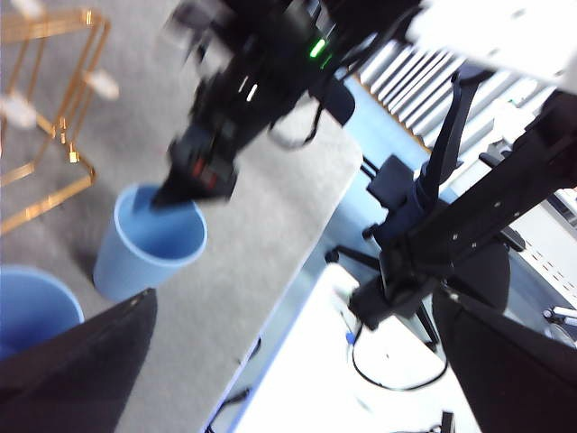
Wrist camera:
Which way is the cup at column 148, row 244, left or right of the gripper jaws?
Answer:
left
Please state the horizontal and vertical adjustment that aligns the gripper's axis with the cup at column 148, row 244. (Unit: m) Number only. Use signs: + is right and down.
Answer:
-0.149, 0.101
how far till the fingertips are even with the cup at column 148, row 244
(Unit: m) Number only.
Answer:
0.266
